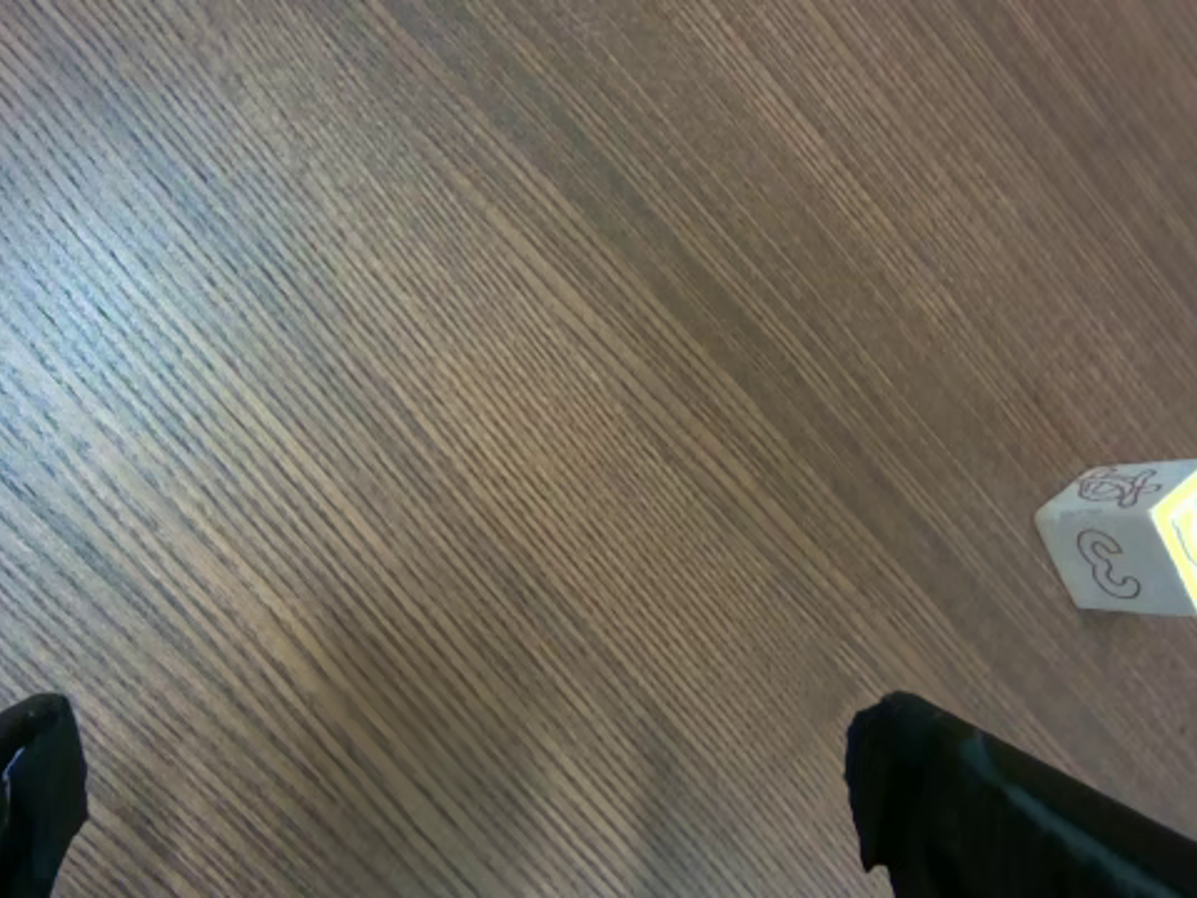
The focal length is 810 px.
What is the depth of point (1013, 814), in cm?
7.0
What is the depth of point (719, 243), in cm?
21.2
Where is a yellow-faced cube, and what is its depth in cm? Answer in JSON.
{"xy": [1150, 537], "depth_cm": 20.2}
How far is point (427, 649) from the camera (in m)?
0.175
